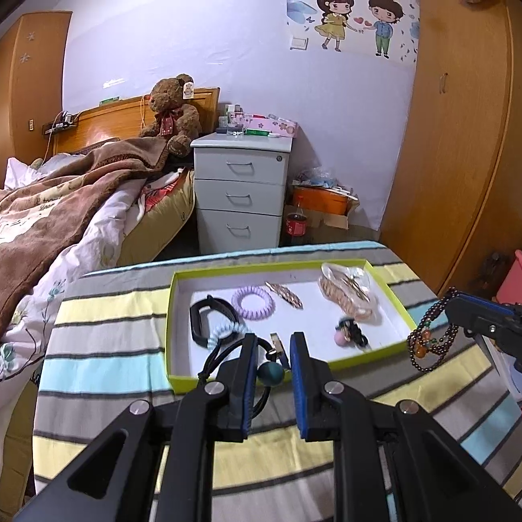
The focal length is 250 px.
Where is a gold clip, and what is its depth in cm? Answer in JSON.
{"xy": [284, 296], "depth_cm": 32.1}
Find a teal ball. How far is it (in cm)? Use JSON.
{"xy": [270, 372], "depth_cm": 11.2}
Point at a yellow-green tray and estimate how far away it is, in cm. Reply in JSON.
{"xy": [372, 356], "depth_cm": 24.3}
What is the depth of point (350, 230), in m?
1.50
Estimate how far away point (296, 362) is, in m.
0.10
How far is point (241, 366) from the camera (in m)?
0.09
